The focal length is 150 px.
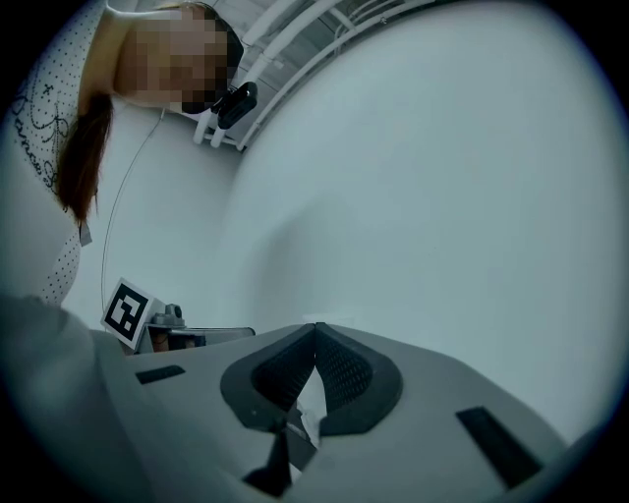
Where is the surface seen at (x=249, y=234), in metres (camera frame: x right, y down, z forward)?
(-0.216, -0.054, 0.458)

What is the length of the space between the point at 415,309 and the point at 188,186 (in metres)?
1.25

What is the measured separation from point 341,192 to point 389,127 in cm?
12.6

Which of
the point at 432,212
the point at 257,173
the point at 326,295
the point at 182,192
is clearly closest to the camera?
the point at 432,212

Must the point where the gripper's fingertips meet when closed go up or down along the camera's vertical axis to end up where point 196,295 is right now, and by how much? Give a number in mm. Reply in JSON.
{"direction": "down", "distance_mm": 201}

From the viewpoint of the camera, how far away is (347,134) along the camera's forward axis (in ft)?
0.77

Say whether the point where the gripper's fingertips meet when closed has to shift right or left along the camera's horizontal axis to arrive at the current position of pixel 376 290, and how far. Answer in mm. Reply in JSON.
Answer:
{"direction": "right", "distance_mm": 76}

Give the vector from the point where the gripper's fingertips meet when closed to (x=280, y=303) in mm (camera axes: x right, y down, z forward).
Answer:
(-63, 51, 176)

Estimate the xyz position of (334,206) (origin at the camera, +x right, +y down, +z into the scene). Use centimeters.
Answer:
(3.0, -6.9, 22.6)

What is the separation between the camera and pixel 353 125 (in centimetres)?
22.7

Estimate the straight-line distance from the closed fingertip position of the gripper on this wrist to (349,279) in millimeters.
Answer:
96

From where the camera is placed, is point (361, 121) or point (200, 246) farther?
point (200, 246)

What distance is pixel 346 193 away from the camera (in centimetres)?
21.4

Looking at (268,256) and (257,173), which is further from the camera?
(257,173)

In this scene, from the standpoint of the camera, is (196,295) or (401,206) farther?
(196,295)

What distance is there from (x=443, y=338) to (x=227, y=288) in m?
0.62

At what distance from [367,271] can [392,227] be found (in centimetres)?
5.9

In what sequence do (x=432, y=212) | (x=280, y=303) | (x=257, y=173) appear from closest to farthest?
(x=432, y=212) < (x=280, y=303) < (x=257, y=173)

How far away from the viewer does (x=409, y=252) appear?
0.14 meters

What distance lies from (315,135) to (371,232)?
0.31 meters

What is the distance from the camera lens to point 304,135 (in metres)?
0.36

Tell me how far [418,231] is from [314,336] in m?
0.14

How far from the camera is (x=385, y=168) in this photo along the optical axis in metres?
0.17

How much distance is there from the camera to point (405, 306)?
132mm

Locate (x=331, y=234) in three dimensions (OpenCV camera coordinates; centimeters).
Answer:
(2.4, -2.5, 22.1)

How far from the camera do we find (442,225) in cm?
11.7

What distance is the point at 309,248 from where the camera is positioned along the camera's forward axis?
252 mm
